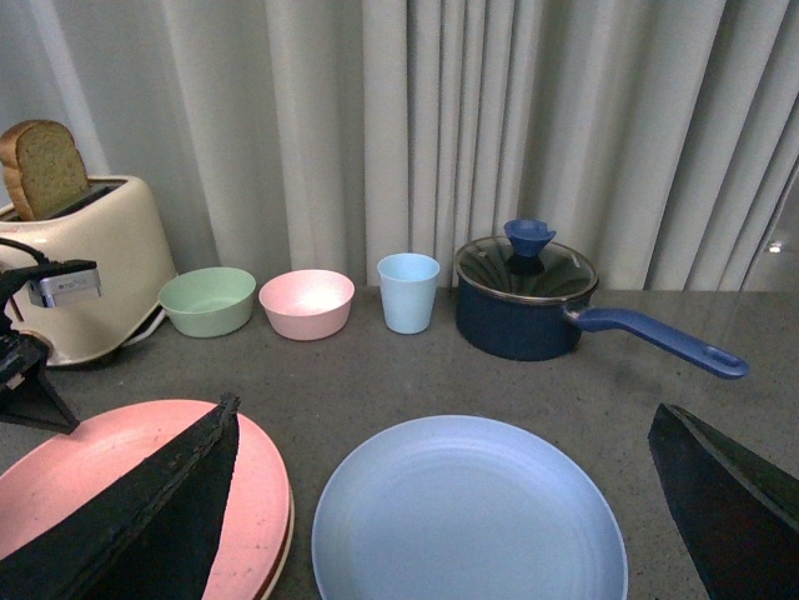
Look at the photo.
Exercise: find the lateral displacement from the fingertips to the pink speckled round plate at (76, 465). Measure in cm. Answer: left: 27.4 cm
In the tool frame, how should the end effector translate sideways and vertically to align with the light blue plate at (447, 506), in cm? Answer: right: 3.0 cm / down: 26.8 cm
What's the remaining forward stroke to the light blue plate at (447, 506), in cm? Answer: 18.7 cm
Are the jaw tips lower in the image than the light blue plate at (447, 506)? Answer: no
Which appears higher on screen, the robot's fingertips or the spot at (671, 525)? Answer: the robot's fingertips
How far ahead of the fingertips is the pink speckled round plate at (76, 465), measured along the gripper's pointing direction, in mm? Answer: 208 mm
